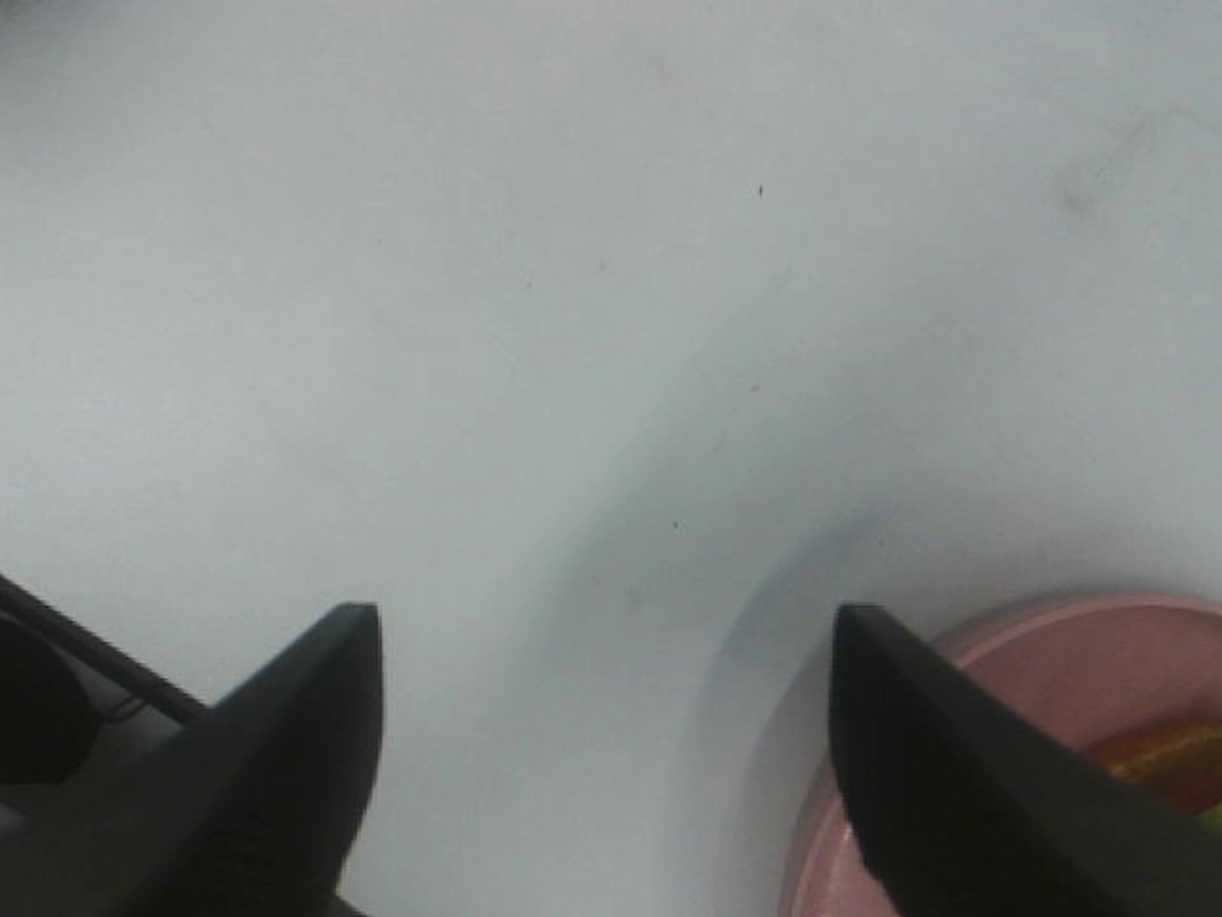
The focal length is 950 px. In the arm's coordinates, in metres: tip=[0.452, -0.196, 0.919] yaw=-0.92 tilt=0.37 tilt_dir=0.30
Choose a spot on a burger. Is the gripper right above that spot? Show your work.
Burger: at (1169, 751)
Going straight down, the gripper lands at: (524, 514)
Gap right in the image ≈ 0.190 m
Gap up in the image ≈ -0.068 m
Image right, in the arm's axes = (cos(yaw), sin(yaw)) = (cos(-0.92), sin(-0.92)) = (0.606, -0.796)
Image up, in the arm's axes = (-sin(yaw), cos(yaw)) = (0.796, 0.606)
Move = gap right × image right + gap up × image up = 0.190 × (0.606, -0.796) + (-0.068) × (0.796, 0.606) = (0.061, -0.192) m
New position = tip + move = (0.452, -0.196) + (0.061, -0.192) = (0.513, -0.388) m
Length of the move = √(0.061² + (-0.192)²) = 0.201 m
Lined up (within 0.02 m)? 0.201 ≥ 0.02, so no
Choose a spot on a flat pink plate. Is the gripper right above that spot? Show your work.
Flat pink plate: at (1041, 669)
Going straight down, the gripper lands at: (524, 514)
Gap right in the image ≈ 0.160 m
Gap up in the image ≈ -0.048 m
Image right, in the arm's axes = (cos(yaw), sin(yaw)) = (cos(-0.92), sin(-0.92)) = (0.606, -0.796)
Image up, in the arm's axes = (-sin(yaw), cos(yaw)) = (0.796, 0.606)
Move = gap right × image right + gap up × image up = 0.160 × (0.606, -0.796) + (-0.048) × (0.796, 0.606) = (0.059, -0.156) m
New position = tip + move = (0.452, -0.196) + (0.059, -0.156) = (0.511, -0.352) m
Length of the move = √(0.059² + (-0.156)²) = 0.167 m
Lined up (within 0.02 m)? 0.167 ≥ 0.02, so no
